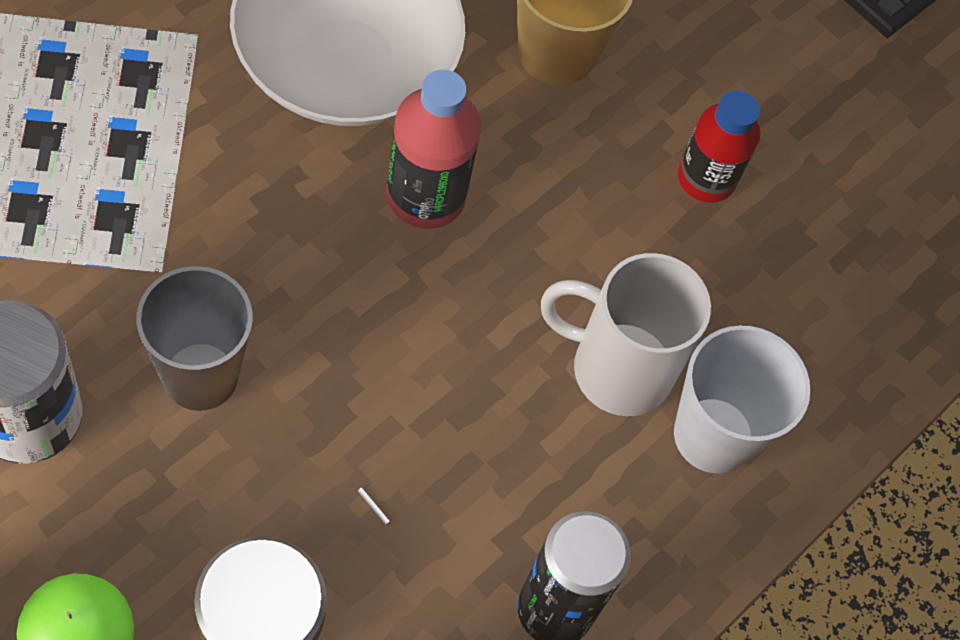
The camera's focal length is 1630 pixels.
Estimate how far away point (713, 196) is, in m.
1.253
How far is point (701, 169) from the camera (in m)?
1.227
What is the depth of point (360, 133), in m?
1.253
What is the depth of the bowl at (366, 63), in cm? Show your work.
Physical size ~ 16.2 cm
Edge pixels: (242, 63), (457, 63)
Size in the image = 457 - 242 = 215 px
Depth = focal length * physical size / size in the image = 1630 * 16.2 / 215 = 122.8 cm
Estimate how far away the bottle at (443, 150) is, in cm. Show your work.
Physical size ~ 6.0 cm
Edge pixels: (392, 143), (475, 155)
Size in the image = sqrt((475 - 392)**2 + (155 - 143)**2) = 84 px
Depth = focal length * physical size / size in the image = 1630 * 6.0 / 84 = 116.4 cm
